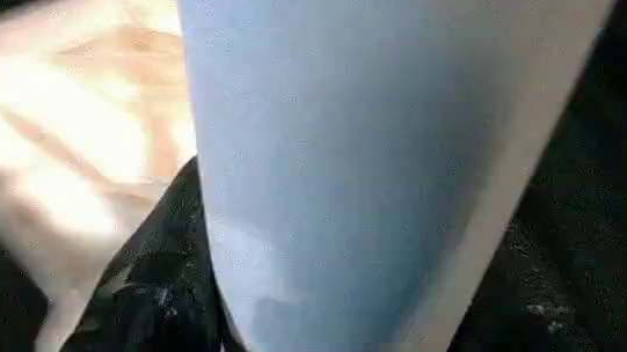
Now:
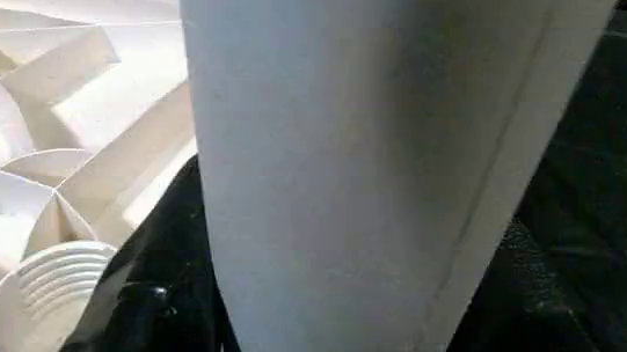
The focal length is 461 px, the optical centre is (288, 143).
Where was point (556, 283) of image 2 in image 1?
on the gripper
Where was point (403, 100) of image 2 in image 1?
out of view
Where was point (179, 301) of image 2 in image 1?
on the gripper
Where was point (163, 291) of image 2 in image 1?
on the gripper
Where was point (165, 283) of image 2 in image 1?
on the gripper
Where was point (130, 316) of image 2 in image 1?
on the gripper
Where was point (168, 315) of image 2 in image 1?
on the gripper
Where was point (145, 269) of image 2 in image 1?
on the gripper
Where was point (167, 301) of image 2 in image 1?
on the gripper
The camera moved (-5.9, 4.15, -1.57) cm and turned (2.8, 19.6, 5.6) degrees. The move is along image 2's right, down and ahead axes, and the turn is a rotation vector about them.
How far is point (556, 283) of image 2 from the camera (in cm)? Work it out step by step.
In image 1: it moves with the camera, so can't triangulate
Estimated depth ≈ 6.7 cm
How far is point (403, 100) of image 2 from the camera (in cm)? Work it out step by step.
In image 1: out of view, so can't triangulate
Estimated depth ≈ 4.5 cm
